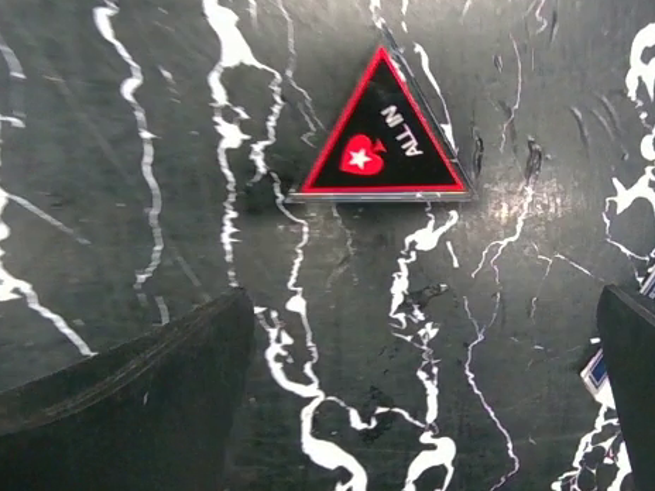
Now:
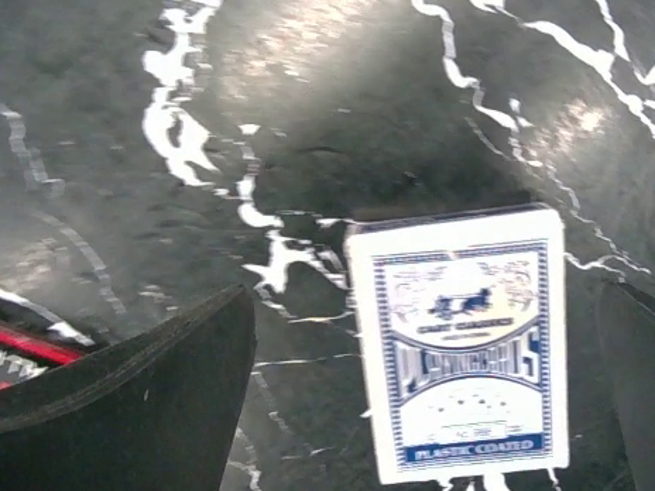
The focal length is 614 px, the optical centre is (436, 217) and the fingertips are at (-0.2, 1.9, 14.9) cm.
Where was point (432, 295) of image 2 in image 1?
out of view
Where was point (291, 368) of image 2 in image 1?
[576, 273]
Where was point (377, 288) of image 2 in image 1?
out of view
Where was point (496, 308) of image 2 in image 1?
out of view
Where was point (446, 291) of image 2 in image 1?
out of view
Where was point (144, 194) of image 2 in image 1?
[594, 78]
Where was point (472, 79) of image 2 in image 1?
out of view
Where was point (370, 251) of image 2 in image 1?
out of view
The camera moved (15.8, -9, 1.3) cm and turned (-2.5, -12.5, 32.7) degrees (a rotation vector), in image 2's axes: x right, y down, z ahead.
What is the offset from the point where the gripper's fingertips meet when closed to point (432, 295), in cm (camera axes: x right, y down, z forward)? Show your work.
Match in image 1: out of view, so can't triangulate
Depth by eye ~ 19.2 cm
Right of the camera = (x - centre x) * depth / focal length = (432 - 436) * 19.2 / 614 = -0.1 cm
Down from the camera = (y - centre y) * depth / focal length = (295 - 217) * 19.2 / 614 = 2.4 cm
Offset = (right, down, depth) - fingertips = (-0.1, 2.4, 19.2) - (-0.2, 1.9, 14.9) = (0.1, 0.5, 4.3) cm
If I closed now, would that point be between the fingertips? no
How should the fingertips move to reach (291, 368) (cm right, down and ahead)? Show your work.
Match in image 1: (576, 273)
Lens distortion: small
Without the rotation = (576, 273) rotated by (2.5, 12.5, -32.7) degrees = (721, 120)
Parallax in x = 721 - 291 = 430 px
Pixels from centre = 721 - 436 = 285 px
Depth = (focal length * move right - pixels from centre * move ahead) / parallax = (614 * 15.8 - 285 * 1.3) / 430 = (9701.2 - 370.5) / 430 = 9330.7 / 430 = 21.7 cm
Right of the camera = (x - centre x) * depth / focal length = (291 - 436) * 21.7 / 614 = -5.1 cm
Down from the camera = (y - centre y) * depth / focal length = (368 - 217) * 21.7 / 614 = 5.3 cm
Offset = (right, down, depth) - fingertips = (-5.1, 5.3, 21.7) - (-0.2, 1.9, 14.9) = (-4.9, 3.4, 6.8) cm
If I closed now, would that point be between the fingertips? no
